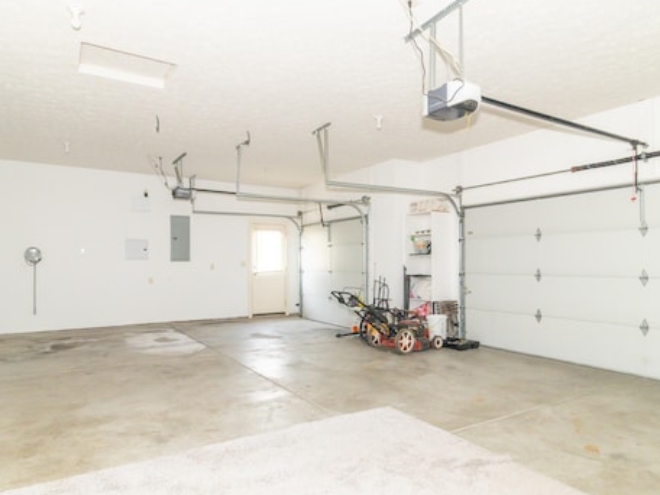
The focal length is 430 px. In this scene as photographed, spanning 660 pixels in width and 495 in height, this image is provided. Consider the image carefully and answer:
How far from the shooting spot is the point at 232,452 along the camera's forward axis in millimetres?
2850

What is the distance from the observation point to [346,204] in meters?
8.40

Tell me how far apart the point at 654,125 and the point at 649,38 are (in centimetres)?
162

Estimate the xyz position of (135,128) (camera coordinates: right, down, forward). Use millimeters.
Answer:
(-2595, -1585, 5744)

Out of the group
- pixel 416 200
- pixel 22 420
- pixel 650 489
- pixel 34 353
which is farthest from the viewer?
pixel 416 200

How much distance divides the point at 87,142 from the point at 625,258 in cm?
735

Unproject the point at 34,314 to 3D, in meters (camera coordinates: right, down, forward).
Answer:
(-5.26, 1.20, 7.58)

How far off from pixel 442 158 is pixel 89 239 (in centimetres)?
664

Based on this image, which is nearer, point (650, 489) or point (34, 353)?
point (650, 489)

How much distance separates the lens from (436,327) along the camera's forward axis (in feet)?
20.9

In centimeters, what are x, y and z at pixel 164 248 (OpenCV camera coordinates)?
(-342, 2, 884)

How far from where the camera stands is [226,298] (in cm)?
953

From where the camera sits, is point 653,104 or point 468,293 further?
point 468,293

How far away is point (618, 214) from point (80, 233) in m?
8.57

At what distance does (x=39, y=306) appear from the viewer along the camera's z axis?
25.0 feet

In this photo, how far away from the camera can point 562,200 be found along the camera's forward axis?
18.5 feet

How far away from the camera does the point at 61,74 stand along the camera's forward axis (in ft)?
13.5

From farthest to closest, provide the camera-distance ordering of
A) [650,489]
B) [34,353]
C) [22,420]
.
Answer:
[34,353]
[22,420]
[650,489]

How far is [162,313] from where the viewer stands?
881 cm

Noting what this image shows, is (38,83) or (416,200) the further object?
(416,200)

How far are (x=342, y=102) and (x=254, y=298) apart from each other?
6.11 metres

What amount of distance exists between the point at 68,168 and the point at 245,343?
4781mm

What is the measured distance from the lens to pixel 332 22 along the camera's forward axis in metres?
3.23
